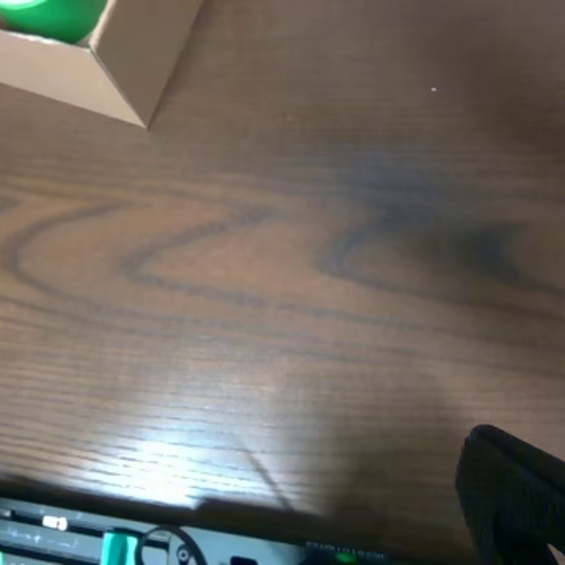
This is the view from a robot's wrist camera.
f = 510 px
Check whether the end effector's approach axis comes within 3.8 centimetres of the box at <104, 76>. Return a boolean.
False
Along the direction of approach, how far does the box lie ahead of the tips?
25.8 centimetres.
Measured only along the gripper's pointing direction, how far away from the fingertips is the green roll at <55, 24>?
31.3 centimetres.
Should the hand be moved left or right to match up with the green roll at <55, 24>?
Left.
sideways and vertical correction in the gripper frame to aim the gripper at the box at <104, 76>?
6.8 centimetres left; 5.6 centimetres up.
